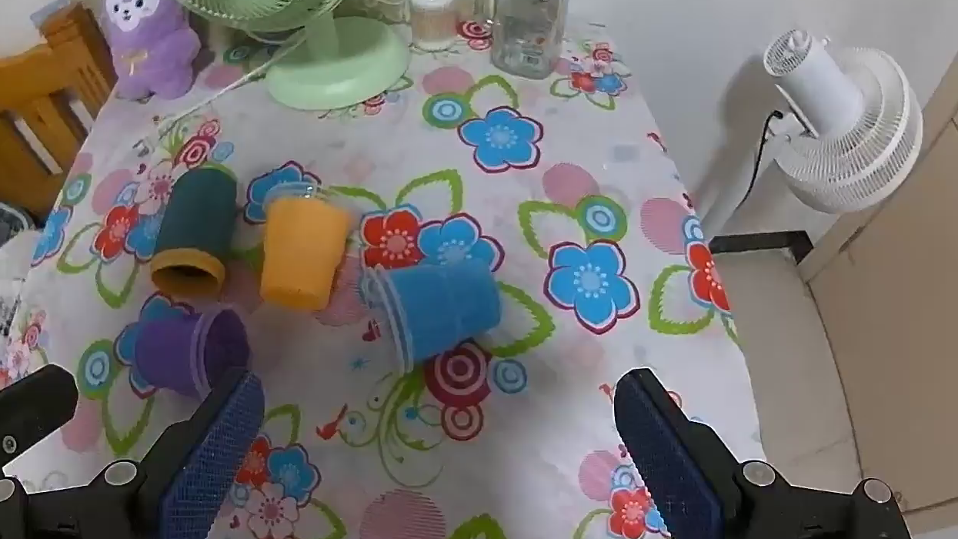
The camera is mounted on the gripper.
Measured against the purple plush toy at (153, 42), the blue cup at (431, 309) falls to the right in the image.
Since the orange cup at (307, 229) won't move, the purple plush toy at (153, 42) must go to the right in the image to meet it.
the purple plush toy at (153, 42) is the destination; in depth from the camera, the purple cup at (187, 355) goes farther
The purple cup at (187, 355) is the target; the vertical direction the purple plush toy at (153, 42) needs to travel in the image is down.
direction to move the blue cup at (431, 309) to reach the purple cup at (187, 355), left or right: left
